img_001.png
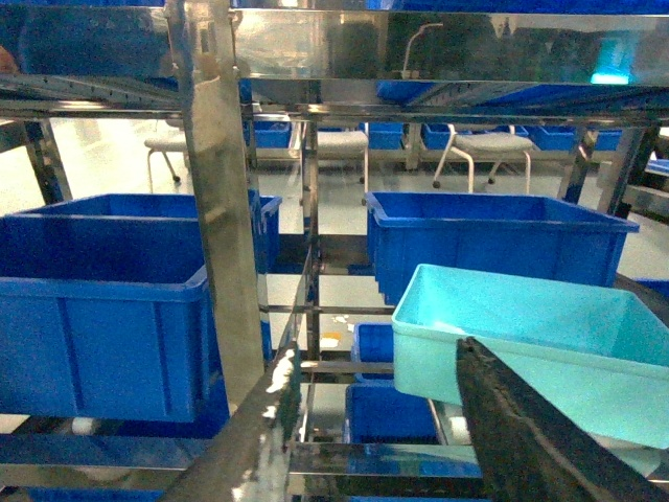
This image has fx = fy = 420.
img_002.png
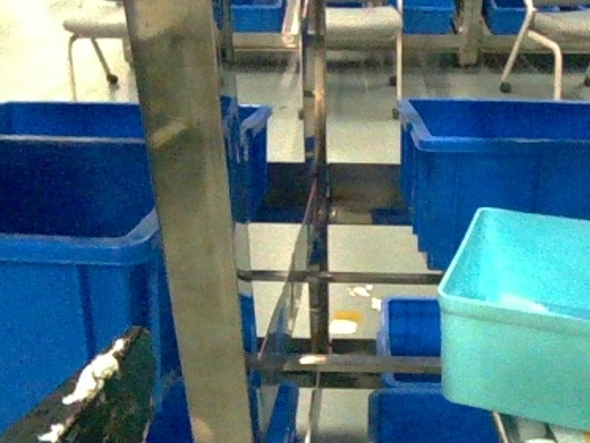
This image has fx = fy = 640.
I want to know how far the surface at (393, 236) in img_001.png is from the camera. 77.2 centimetres.
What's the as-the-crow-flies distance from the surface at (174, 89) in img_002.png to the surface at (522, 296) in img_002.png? 53.4 centimetres.
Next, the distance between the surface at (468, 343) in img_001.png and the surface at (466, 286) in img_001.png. 60.4 centimetres.
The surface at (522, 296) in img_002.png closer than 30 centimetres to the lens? Nope.
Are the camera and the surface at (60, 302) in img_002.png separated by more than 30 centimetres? Yep.
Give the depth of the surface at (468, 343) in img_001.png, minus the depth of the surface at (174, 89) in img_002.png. -17.3 centimetres.
